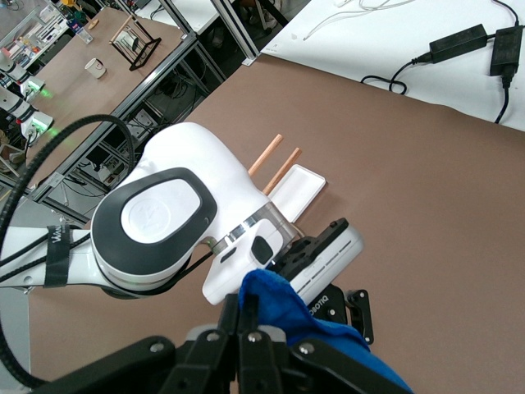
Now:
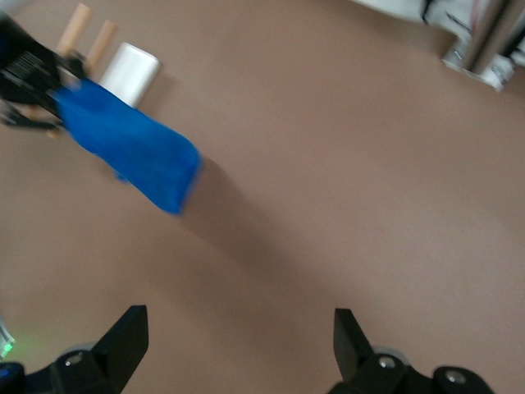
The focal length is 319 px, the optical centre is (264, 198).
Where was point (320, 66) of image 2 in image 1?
[514, 201]
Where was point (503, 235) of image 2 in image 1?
out of view
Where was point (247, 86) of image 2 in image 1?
[422, 213]
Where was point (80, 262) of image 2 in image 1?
hidden
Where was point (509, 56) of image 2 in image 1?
out of view
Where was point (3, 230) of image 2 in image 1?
[150, 319]
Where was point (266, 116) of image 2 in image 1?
[448, 247]
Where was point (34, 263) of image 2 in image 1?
hidden
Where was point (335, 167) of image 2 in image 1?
out of view
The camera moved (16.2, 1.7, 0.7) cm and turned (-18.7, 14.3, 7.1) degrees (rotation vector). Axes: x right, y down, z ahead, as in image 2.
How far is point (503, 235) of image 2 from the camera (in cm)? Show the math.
Match in image 1: out of view, so can't triangulate
Depth by eye ≈ 42.2 cm
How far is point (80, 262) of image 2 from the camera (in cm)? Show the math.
Match in image 1: hidden, so can't triangulate
Depth by eye ≈ 63.1 cm
